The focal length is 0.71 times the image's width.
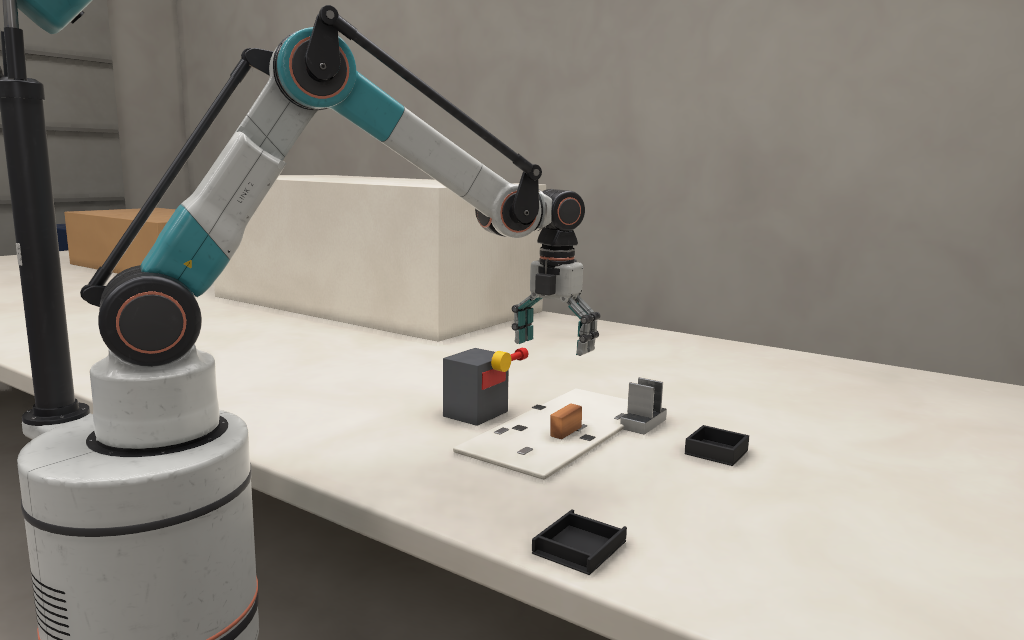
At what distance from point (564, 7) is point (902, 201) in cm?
198.0

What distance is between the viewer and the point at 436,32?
174.63 inches

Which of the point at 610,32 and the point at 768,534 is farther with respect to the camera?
the point at 610,32

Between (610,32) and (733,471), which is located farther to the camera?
(610,32)

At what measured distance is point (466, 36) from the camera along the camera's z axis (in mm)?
4317

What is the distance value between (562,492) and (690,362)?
995 millimetres

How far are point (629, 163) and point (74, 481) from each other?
3.345 m

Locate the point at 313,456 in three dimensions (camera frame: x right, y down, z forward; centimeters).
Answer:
(-39.1, 26.9, 144.1)

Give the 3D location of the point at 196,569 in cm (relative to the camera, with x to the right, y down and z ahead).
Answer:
(-42.1, 33.3, 97.7)

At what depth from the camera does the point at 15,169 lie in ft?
3.373

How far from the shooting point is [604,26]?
12.527 feet

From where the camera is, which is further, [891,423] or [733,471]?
[891,423]

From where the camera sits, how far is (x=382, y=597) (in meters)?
2.311

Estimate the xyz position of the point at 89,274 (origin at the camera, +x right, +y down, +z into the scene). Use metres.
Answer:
(-2.016, -0.217, 3.491)

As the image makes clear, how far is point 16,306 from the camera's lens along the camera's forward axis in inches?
108.21

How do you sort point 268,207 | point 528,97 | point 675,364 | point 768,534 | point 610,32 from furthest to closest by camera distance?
point 528,97 → point 610,32 → point 268,207 → point 675,364 → point 768,534

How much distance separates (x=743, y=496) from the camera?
51.52 inches

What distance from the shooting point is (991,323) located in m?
3.063

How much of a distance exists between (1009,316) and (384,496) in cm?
288.8

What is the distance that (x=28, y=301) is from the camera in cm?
106.9

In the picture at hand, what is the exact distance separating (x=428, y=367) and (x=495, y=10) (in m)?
2.840

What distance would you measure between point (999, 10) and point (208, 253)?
3196 mm

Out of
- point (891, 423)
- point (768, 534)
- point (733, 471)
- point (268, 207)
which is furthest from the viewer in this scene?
point (268, 207)
